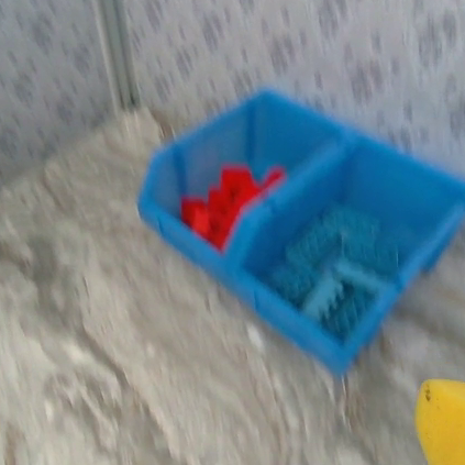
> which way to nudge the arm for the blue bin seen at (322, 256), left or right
Right.
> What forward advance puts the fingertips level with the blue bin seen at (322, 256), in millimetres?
389 mm.
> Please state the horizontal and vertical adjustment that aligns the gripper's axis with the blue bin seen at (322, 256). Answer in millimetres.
147 mm right and 165 mm down.
